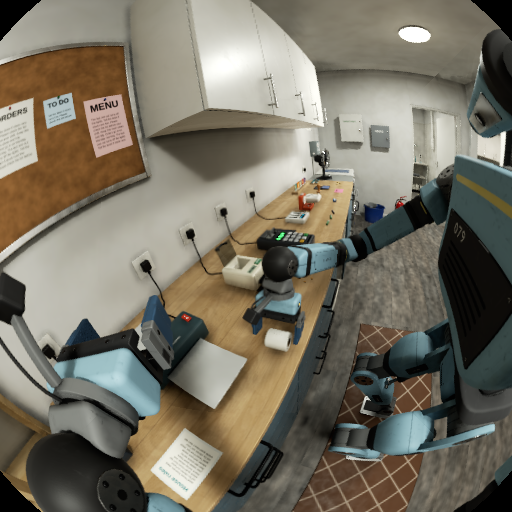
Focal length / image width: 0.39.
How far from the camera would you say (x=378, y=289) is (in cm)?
173.5

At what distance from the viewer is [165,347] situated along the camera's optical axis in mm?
149

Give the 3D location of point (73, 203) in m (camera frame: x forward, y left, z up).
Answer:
(0.407, 0.539, 0.155)

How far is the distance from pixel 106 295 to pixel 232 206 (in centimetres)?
82.1

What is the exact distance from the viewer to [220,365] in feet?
1.44

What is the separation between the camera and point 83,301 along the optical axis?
1.563ft

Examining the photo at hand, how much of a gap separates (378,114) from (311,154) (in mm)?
1435

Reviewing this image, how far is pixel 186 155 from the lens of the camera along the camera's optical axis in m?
0.78

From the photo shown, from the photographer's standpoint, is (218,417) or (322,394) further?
(322,394)

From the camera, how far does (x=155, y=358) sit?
0.14m

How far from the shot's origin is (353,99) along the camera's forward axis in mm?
2235

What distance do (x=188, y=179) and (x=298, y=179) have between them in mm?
1608

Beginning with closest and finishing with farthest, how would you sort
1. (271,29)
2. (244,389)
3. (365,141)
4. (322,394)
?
(244,389) → (271,29) → (322,394) → (365,141)

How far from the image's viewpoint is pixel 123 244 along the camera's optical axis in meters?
0.60

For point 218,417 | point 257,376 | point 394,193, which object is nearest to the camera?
point 218,417

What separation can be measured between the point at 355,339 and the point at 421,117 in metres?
6.07

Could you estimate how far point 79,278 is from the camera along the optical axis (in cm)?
46.3

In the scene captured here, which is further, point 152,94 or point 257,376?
point 152,94

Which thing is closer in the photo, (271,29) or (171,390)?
(171,390)

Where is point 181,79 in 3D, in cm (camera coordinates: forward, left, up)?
(40.2, 21.9, 51.9)

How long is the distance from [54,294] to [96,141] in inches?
19.27

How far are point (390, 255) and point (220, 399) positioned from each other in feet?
8.32

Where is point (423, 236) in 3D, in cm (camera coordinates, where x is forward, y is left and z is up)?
(235.5, -259.5, 30.2)
